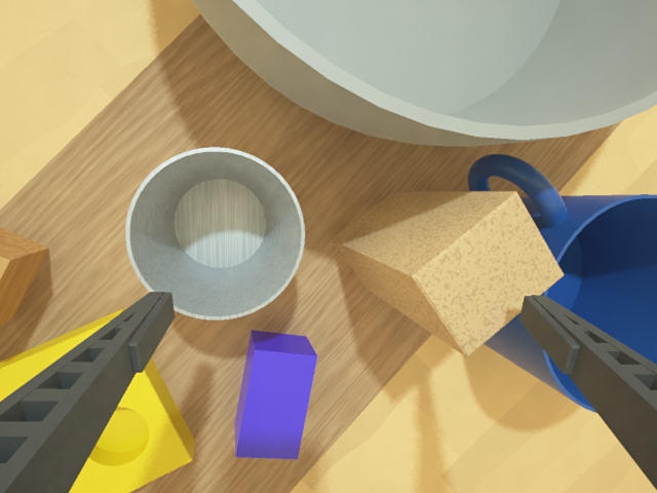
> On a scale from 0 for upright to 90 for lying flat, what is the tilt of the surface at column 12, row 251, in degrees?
0°
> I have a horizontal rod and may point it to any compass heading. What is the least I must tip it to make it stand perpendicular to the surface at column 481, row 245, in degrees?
90°
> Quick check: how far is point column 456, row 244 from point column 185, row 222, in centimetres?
13 cm
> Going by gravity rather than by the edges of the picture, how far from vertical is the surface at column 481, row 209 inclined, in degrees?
0°
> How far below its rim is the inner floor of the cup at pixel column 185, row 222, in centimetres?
6 cm
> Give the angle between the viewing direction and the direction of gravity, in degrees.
15°
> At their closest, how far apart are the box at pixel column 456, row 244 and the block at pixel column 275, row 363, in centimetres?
4 cm
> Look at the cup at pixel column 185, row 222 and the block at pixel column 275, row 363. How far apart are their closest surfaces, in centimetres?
3 cm
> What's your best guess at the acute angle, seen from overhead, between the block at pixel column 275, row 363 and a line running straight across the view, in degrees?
79°
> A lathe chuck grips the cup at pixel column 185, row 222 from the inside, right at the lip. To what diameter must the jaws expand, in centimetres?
6 cm
